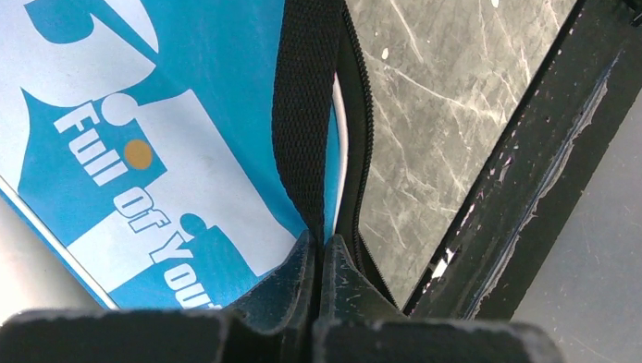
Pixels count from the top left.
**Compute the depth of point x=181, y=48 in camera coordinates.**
~0.153 m

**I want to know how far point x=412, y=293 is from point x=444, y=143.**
~0.138 m

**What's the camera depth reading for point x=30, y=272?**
~0.258 m

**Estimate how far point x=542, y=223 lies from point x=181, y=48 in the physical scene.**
~0.365 m

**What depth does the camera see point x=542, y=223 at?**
~0.380 m

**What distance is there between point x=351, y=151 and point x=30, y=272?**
~0.242 m

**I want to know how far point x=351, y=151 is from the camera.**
~0.128 m

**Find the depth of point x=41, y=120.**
~0.166 m

